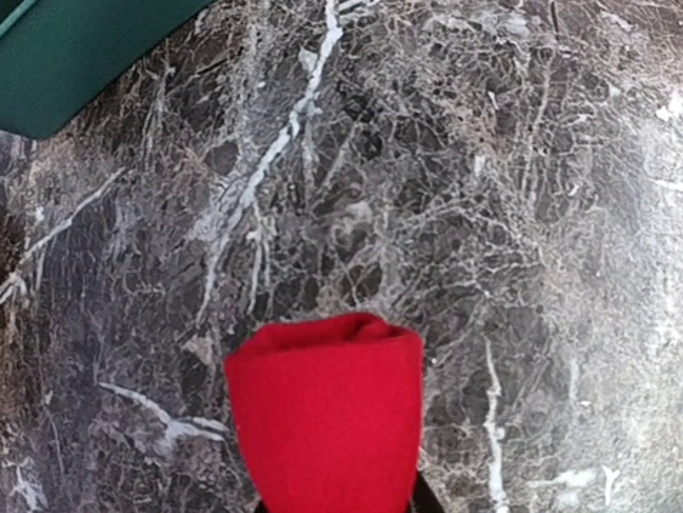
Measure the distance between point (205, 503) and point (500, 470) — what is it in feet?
0.424

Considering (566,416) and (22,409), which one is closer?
(566,416)

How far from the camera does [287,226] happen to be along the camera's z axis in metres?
0.204

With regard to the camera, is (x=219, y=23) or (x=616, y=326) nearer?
(x=616, y=326)

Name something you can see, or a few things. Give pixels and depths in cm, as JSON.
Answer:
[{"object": "rolled red sock", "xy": [327, 429], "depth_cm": 6.9}]

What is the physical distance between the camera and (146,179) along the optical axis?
0.222 metres

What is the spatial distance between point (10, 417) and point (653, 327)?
0.325 metres

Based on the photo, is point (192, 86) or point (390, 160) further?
point (192, 86)

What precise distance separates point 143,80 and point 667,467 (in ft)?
1.003

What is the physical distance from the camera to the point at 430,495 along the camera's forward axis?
3.05 inches

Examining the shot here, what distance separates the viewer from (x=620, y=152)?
6.99 inches

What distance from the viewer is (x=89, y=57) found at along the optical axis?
0.657 ft

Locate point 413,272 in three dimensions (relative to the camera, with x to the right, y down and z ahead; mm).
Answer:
(28, 6, 191)

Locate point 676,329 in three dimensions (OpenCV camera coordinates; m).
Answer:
(0.135, 0.031, 0.166)

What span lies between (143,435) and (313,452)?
174 millimetres

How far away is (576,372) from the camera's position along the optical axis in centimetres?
17.3

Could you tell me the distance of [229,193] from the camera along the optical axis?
0.211 metres

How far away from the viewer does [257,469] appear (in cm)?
7.3
